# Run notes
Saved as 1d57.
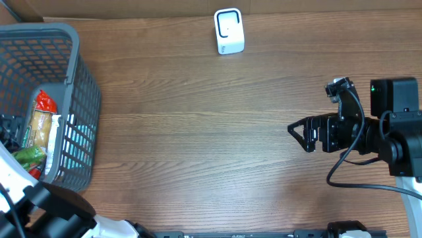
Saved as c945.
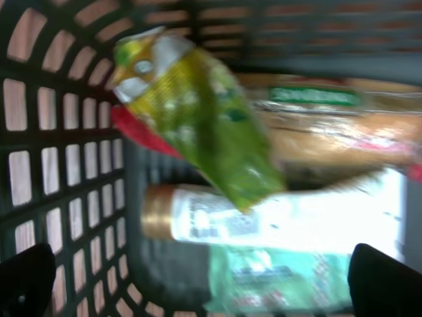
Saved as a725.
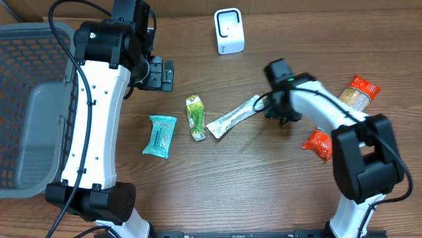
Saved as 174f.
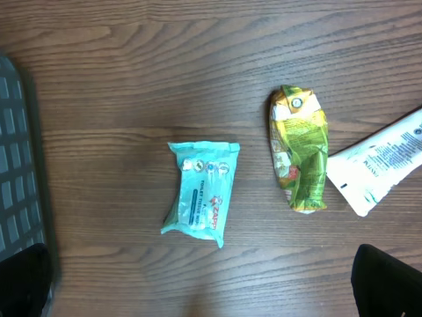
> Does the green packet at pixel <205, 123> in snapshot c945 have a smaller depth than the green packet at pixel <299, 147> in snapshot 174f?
Yes
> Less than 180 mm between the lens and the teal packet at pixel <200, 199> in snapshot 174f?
No
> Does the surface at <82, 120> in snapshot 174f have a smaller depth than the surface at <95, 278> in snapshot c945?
No
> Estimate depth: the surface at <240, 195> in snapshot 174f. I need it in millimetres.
Approx. 368 mm
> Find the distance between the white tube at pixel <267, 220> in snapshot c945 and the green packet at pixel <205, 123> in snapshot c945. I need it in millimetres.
Approx. 104 mm
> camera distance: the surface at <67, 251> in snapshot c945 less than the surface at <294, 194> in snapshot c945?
Yes
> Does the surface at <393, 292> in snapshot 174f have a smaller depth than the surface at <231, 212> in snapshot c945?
Yes
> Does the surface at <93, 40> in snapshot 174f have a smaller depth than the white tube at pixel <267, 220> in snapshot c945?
No
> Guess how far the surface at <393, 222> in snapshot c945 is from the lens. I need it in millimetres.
Approx. 236 mm
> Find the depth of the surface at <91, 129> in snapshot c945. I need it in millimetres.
Approx. 199 mm
